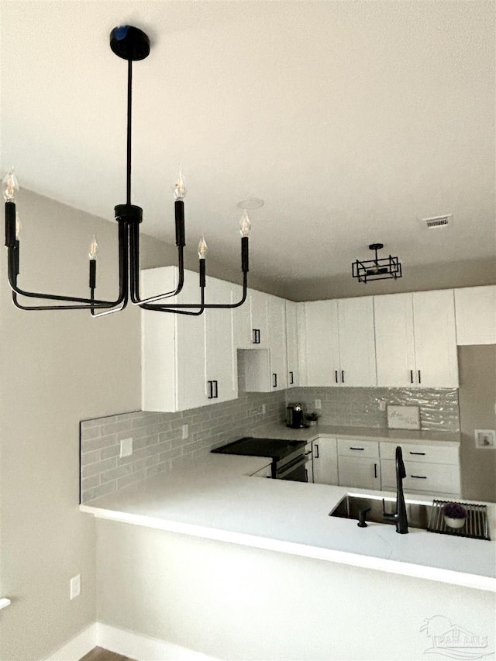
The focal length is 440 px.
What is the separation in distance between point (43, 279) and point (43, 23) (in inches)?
55.5

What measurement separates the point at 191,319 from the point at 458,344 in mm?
2651

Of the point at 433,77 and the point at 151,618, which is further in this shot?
the point at 151,618

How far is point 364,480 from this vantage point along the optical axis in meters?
4.36

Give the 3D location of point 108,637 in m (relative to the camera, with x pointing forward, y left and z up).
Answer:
(2.58, 0.82, -1.80)

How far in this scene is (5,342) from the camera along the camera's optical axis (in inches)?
84.8

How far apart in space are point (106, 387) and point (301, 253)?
1.99m

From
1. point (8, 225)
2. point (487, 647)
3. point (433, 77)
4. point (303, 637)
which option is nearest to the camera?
point (8, 225)

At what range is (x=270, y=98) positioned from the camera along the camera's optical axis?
153 cm

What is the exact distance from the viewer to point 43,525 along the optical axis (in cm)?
230

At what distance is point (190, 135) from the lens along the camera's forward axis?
1.78 metres

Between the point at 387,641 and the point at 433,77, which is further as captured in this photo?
the point at 387,641

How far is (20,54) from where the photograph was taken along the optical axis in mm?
1296

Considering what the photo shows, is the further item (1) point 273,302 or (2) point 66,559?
(1) point 273,302

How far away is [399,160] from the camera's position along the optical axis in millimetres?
2035

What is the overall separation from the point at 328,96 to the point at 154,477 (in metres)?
2.56

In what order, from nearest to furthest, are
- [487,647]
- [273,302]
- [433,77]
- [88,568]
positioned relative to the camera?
[433,77], [487,647], [88,568], [273,302]

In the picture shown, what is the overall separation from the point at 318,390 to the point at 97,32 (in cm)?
441

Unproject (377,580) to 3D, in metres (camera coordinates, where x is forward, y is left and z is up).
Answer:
(2.01, -0.59, -1.14)

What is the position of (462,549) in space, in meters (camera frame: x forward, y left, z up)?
(1.86, -0.91, -0.93)

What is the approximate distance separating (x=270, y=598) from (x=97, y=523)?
1135 millimetres

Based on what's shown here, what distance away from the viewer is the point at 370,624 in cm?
201

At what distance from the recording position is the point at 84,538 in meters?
2.58
